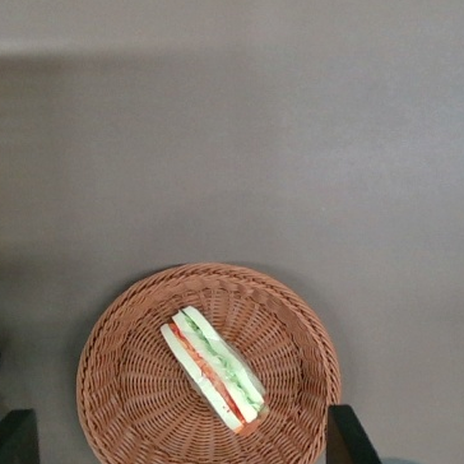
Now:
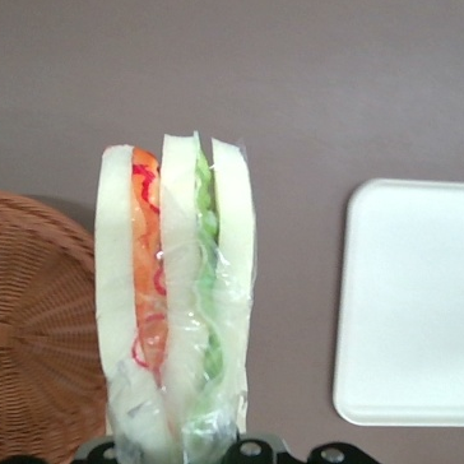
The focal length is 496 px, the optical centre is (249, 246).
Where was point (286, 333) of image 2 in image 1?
[441, 362]
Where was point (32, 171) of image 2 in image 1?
[231, 241]
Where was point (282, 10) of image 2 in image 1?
[431, 96]
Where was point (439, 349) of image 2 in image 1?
out of view
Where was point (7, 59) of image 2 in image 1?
[210, 151]
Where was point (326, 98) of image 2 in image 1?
out of view
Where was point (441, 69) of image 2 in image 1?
out of view
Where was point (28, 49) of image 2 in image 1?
[227, 141]
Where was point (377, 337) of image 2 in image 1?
out of view
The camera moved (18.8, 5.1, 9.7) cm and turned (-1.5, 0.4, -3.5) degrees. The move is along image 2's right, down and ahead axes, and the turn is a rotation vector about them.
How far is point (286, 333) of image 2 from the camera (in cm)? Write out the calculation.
Match in image 1: (441, 362)
Lens distortion: small
Without the rotation = (441, 362) rotated by (1.5, -0.4, 3.5) degrees = (429, 359)
Disparity in x = 429 - 286 = 143 px
Pixels from centre = 429 - 249 = 180 px
Depth = (focal length · move right - pixels from centre · move ahead) / disparity = (496 · 18.8 - 180 · 9.7) / 143 = (9324.8 - 1746) / 143 = 7578.8 / 143 = 53.0 cm
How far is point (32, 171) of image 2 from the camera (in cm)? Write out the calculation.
Match in image 1: (231, 241)
Lens distortion: small
Without the rotation = (231, 241) rotated by (1.5, -0.4, 3.5) degrees = (228, 227)
Disparity in x = 228 - 32 = 196 px
Pixels from centre = 228 - 249 = -21 px
Depth = (focal length · move right - pixels from centre · move ahead) / disparity = (496 · 18.8 - (-21) · 9.7) / 196 = (9324.8 - (-203.7)) / 196 = 9528.5 / 196 = 48.6 cm
